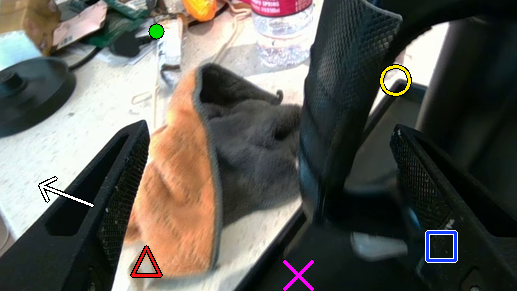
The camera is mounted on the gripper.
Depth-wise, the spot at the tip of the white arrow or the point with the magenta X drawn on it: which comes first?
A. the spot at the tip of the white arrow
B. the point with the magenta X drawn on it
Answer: B
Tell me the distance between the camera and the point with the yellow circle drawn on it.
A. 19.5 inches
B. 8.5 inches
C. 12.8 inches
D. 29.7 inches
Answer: C
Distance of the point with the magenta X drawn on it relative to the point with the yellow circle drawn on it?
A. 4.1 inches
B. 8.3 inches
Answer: B
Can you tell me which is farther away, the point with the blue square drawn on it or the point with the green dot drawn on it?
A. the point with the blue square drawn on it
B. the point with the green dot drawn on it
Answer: B
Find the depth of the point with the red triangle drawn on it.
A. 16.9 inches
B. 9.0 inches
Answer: B
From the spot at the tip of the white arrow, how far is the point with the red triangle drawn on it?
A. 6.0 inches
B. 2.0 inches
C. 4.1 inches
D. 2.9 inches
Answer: A
